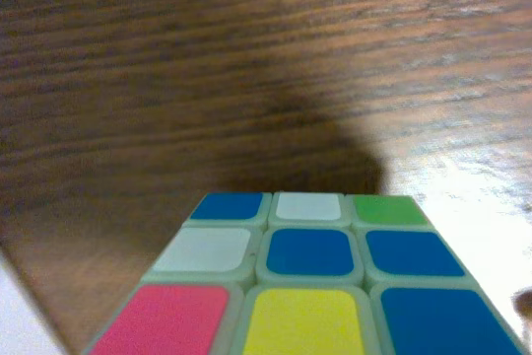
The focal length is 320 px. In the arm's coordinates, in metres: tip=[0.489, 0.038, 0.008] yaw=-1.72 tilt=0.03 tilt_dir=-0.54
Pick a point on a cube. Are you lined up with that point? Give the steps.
Cube: pixel (304, 319)
Where the gripper would land: (297, 267)
Error right in the image ≈ 0.001 m
Error up in the image ≈ 0.031 m, ignoring height (the point only appears below the landing spot because of the viewpoint)
Image right, in the arm's axes = (cos(yaw), sin(yaw)) = (cos(-1.72), sin(-1.72)) = (-0.149, -0.989)
Image up, in the arm's axes = (-sin(yaw), cos(yaw)) = (0.989, -0.149)
Move = error right * image right + error up * image up = 0.001 * (-0.149, -0.989) + 0.031 * (0.989, -0.149) = (0.031, -0.006) m
Target = tip + move = (0.489, 0.038) + (0.031, -0.006) = (0.520, 0.032) m
Length of the move = sqrt(0.031^2 + (-0.006)^2) = 0.032 m
Lined up (within 0.02 m)? 0.032 >= 0.02, so no
